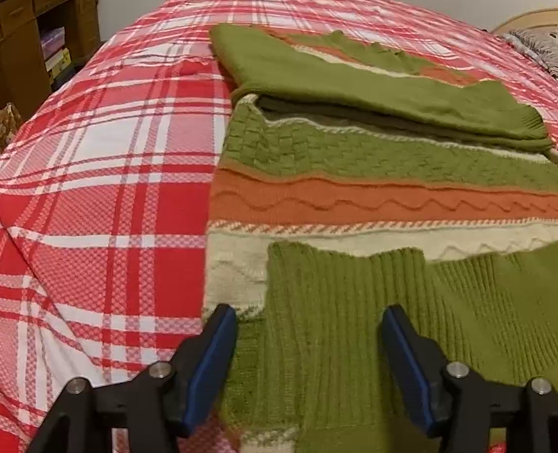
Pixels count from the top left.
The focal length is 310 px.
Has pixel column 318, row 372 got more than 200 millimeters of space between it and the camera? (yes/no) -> no
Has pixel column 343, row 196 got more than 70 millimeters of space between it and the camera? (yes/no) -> yes
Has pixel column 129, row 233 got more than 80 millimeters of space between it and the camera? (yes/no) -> yes
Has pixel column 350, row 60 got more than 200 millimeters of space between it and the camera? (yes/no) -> yes
